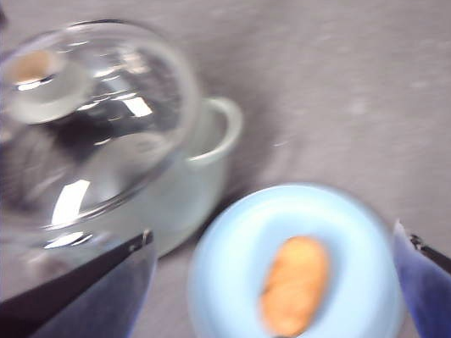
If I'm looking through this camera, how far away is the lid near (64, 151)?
approximately 44.2 centimetres
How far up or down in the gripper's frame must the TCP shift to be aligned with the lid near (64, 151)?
7.0 centimetres down
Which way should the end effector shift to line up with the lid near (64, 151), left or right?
left
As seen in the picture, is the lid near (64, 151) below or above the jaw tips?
above
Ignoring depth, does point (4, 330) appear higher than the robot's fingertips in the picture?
no
